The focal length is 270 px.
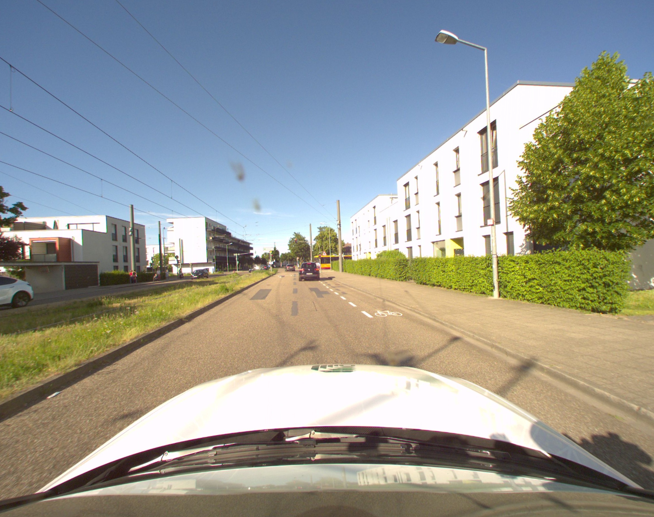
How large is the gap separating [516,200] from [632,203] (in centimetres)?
306

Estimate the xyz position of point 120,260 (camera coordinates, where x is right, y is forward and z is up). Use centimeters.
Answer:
(-2931, 3853, -36)

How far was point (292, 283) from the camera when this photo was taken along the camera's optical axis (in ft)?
65.4

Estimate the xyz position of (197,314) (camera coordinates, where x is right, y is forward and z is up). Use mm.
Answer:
(-3974, 8312, -1709)

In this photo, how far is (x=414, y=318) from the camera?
6979mm

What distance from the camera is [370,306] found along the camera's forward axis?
8.97 m

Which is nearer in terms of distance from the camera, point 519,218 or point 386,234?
point 519,218

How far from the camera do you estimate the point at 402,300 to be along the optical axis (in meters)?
9.59

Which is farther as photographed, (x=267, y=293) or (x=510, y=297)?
(x=267, y=293)

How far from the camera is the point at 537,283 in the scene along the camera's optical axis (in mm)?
7624

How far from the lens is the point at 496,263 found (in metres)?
8.84

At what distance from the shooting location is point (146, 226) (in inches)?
1787

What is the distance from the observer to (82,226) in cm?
3582

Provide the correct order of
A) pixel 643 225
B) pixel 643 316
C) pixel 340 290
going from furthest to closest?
pixel 340 290, pixel 643 225, pixel 643 316

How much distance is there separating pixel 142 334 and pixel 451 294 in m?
9.62

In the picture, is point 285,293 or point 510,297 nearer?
point 510,297

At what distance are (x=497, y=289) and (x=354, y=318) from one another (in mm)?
5172

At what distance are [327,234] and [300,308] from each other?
68161mm

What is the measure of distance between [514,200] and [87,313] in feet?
52.5

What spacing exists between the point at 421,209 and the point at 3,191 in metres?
25.8

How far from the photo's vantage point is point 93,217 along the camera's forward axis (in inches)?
1406

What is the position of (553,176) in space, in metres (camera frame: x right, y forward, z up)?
(5.79, 6.84, 2.07)

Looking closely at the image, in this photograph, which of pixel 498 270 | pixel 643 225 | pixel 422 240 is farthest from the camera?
pixel 422 240
